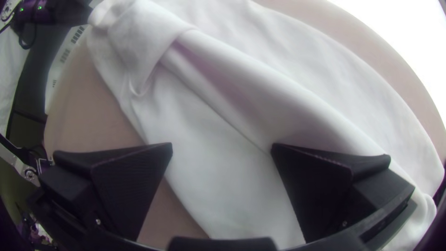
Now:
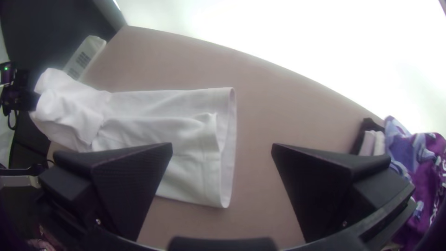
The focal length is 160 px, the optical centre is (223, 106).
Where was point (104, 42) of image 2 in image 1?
out of view
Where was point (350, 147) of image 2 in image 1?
out of view
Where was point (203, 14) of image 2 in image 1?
out of view
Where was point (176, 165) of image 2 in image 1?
[230, 229]
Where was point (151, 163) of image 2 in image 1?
on the gripper
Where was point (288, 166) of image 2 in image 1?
on the gripper
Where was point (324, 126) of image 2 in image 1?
out of view
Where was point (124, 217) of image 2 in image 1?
on the gripper
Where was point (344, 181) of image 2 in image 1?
on the gripper
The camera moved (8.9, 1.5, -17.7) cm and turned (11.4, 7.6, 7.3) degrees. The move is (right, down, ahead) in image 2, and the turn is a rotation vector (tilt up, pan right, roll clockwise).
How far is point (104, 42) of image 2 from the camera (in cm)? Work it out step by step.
In image 1: out of view, so can't triangulate
Estimated depth ≈ 52.5 cm
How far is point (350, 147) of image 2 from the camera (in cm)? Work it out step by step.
In image 1: out of view, so can't triangulate
Estimated depth ≈ 21.4 cm
